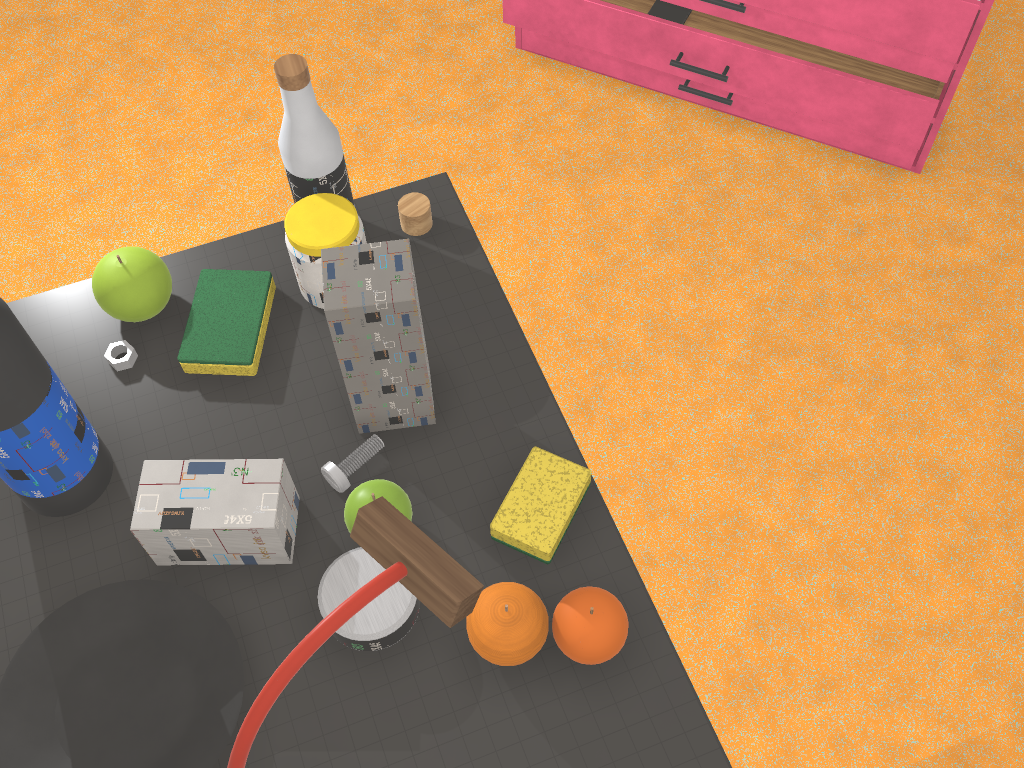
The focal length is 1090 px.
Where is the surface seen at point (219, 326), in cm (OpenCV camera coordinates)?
(-29.1, -5.7, 108.2)

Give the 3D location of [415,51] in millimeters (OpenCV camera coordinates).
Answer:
(-207, -712, 2325)

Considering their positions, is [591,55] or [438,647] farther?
[591,55]

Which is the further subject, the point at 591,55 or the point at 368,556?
the point at 591,55

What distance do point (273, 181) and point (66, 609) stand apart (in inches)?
52.83

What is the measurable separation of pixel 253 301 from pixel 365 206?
17.9cm

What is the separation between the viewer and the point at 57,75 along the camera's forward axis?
2.309 meters

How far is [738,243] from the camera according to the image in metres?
2.028

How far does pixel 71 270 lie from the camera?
202.7 centimetres

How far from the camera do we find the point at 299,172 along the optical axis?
1059 mm

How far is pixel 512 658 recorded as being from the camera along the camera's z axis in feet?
2.889

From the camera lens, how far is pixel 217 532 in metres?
0.914

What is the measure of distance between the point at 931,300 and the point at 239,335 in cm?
134.9

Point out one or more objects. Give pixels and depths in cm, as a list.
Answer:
- bottle (308, 136): 102.9 cm
- sponge (227, 322): 108.4 cm

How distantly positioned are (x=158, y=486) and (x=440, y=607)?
14.97 inches

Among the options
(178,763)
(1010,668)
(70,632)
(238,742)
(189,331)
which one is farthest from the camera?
(1010,668)

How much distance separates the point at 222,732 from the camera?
87.7 cm

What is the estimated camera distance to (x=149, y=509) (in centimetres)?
91.8
